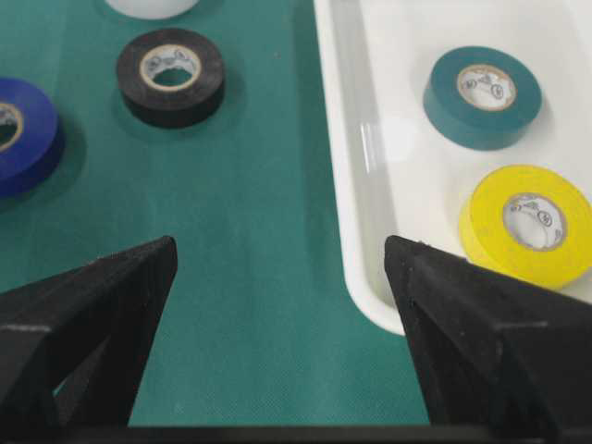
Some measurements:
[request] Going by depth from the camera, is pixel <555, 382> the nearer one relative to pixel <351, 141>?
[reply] Yes.
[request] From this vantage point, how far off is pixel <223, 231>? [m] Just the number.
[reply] 0.337
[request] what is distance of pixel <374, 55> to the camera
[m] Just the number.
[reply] 0.405
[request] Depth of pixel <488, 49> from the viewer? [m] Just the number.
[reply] 0.389
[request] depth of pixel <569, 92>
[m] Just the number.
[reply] 0.405
